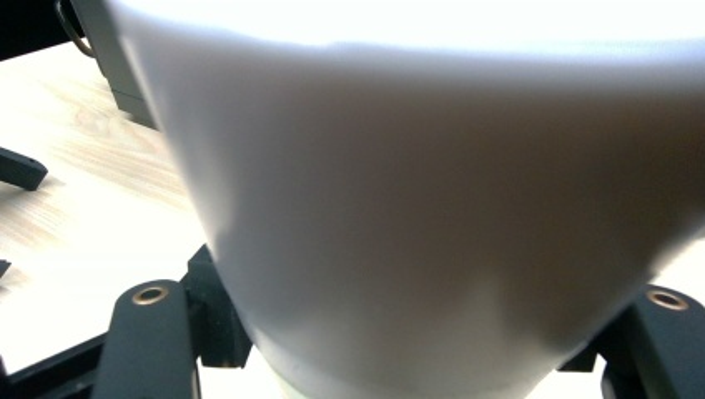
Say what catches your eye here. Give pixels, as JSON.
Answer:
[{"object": "cup", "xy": [433, 206]}]

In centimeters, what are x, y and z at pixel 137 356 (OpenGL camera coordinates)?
(-3.4, -2.5, -5.7)

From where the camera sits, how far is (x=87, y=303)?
0.701 feet

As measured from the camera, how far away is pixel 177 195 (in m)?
0.286

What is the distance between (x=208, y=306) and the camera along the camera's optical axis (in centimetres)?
7.7

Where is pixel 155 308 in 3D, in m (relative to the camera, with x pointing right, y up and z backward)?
(-0.037, -0.020, -0.067)

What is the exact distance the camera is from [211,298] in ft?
0.252

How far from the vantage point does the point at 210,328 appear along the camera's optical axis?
7.7cm

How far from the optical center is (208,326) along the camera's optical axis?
0.076 meters

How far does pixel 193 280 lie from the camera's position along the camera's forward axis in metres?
0.078

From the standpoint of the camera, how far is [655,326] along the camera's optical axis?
0.203 feet
